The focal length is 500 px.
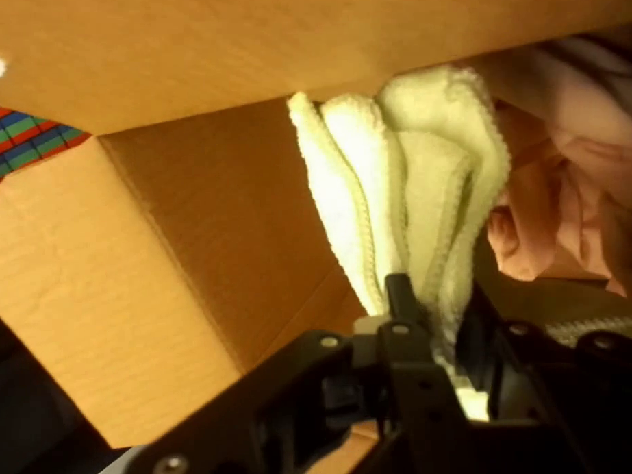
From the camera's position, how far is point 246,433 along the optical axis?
90 millimetres

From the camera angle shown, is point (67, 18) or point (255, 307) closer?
point (67, 18)

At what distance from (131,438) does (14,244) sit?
6.34 inches

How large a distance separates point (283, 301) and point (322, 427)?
0.277 meters

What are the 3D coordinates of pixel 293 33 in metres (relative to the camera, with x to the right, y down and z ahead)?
(-0.006, -0.056, 0.140)

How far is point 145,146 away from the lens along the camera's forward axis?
0.986 ft

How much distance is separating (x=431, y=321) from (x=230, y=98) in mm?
116

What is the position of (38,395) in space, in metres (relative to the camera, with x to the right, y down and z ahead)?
(-0.345, 0.198, 0.642)

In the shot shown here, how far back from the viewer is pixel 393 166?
16.1cm

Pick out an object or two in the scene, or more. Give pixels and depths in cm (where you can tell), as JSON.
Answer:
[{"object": "pale yellow cloth", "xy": [392, 190], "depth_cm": 16.0}, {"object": "pink cloth", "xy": [583, 196]}]

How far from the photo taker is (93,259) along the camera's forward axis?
1.011 feet

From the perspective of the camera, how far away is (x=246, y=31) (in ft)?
0.465

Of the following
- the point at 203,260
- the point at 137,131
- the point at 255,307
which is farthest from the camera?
the point at 255,307

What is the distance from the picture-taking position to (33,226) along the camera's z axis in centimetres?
29.3

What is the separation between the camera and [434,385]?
96mm

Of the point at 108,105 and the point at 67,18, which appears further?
the point at 108,105

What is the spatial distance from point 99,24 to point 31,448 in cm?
66.3

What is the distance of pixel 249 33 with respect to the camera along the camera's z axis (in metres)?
0.142
